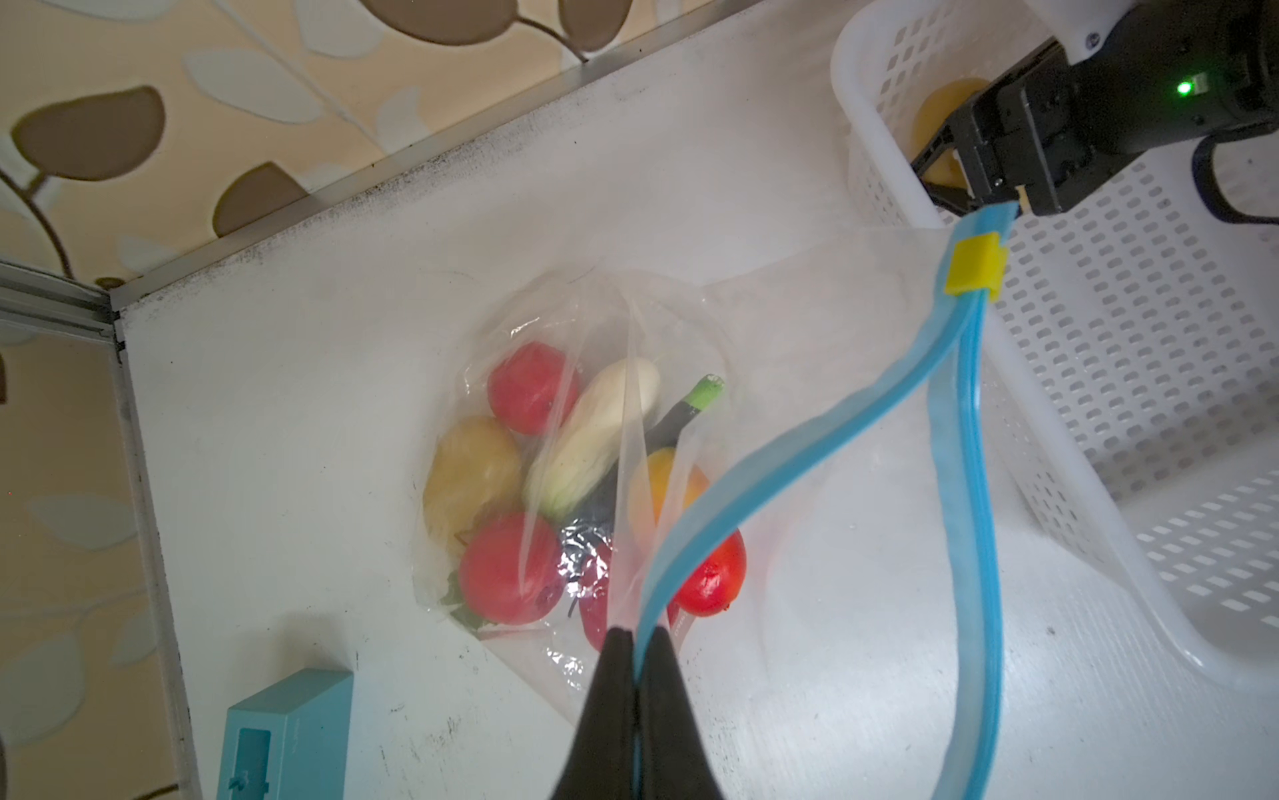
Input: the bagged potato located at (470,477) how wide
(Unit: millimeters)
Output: 82 mm.
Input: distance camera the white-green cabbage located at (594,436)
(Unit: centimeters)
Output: 27.8 cm.
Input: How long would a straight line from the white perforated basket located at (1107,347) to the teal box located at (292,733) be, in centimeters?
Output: 58.3 cm.
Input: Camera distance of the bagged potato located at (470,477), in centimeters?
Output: 28.9 cm.
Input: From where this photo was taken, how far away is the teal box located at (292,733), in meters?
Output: 0.282 m.
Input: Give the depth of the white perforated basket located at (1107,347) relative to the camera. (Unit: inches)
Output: 11.7 in.
